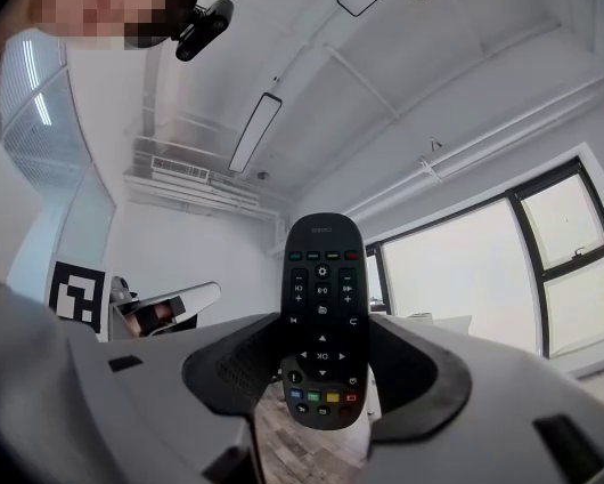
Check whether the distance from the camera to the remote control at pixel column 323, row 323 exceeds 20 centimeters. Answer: No
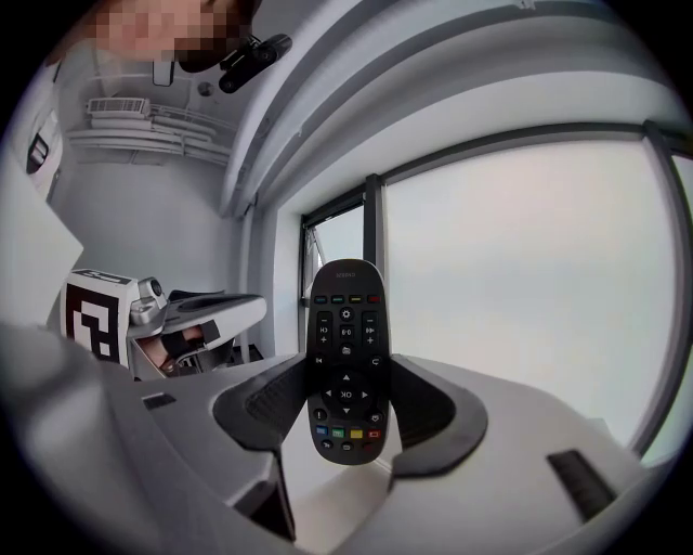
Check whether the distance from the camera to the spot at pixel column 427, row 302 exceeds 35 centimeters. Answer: Yes
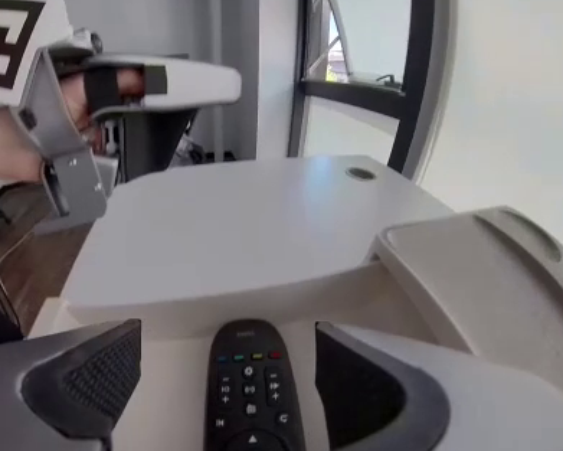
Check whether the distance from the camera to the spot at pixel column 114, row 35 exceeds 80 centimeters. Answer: Yes
